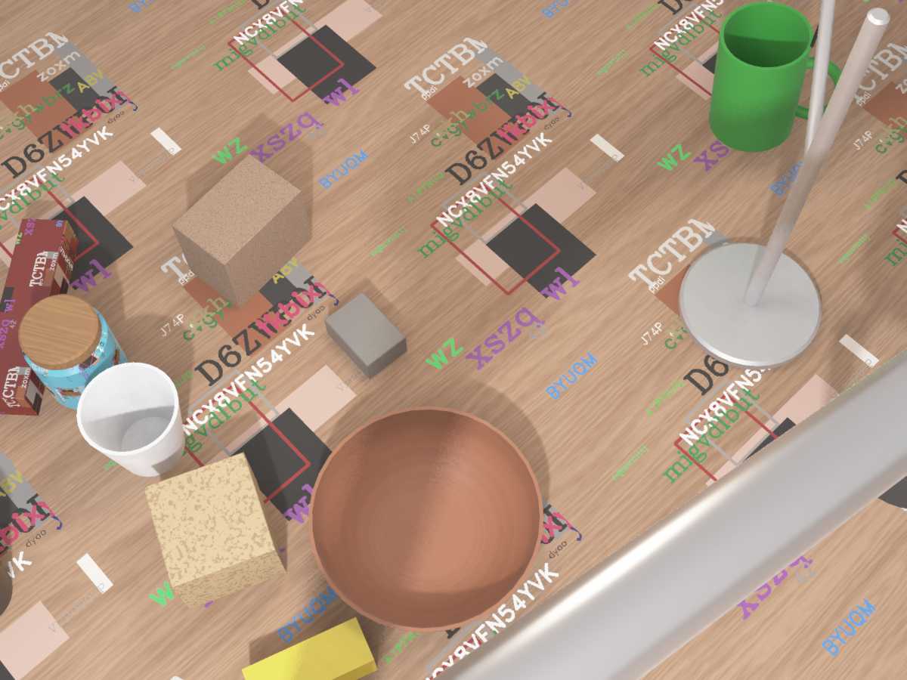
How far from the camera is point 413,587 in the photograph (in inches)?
38.50

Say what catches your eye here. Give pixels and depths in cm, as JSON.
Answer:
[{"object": "mug", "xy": [759, 93], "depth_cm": 100.4}, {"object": "bowl", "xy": [425, 519], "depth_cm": 100.5}]

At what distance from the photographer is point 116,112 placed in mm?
1207

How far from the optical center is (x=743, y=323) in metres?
1.07

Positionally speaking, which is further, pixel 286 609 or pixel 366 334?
pixel 366 334

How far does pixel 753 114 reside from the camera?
3.376 feet

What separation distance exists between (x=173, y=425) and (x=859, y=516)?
1.906ft

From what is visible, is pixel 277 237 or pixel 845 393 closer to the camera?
pixel 845 393

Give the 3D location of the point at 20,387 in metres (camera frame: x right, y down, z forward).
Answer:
(-0.376, 0.042, 1.027)

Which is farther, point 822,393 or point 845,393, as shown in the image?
point 822,393

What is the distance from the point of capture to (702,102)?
120.6cm

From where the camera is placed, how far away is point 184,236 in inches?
41.32

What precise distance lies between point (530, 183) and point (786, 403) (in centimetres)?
32.3

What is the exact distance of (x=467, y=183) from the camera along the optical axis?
1164 millimetres

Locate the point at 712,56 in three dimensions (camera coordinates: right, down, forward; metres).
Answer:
(0.270, -0.296, 1.232)

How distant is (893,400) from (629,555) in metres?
0.15

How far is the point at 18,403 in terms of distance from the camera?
1.03 metres

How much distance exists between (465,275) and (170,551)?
0.38m
